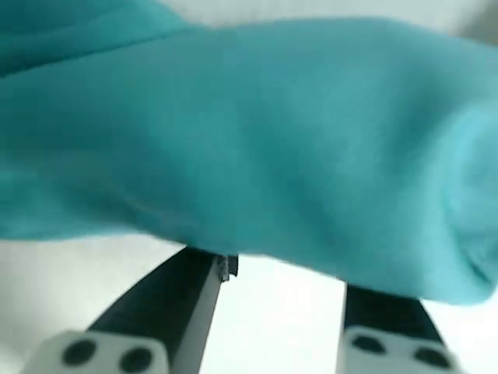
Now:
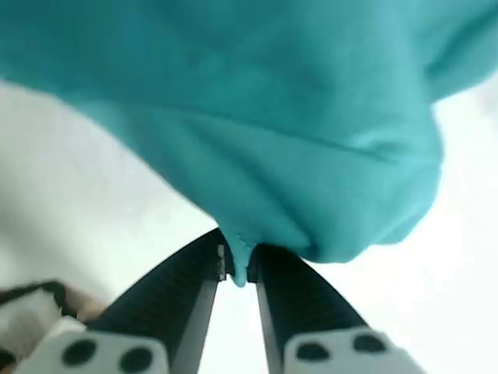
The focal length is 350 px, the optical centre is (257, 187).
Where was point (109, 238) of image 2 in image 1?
hidden
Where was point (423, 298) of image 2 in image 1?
out of view
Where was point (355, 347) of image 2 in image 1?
on the gripper
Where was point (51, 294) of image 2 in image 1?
out of view
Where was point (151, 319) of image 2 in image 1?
on the gripper
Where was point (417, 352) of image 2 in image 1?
out of view
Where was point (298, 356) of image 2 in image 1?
on the gripper
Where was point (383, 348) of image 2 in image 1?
on the gripper
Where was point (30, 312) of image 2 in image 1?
out of view
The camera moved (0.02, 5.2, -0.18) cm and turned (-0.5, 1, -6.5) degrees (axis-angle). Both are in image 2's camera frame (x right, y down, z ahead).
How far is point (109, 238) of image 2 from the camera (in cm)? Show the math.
In image 1: hidden, so can't triangulate
Estimated depth ≈ 19.9 cm
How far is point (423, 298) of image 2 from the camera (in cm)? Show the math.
In image 1: out of view, so can't triangulate
Estimated depth ≈ 19.0 cm
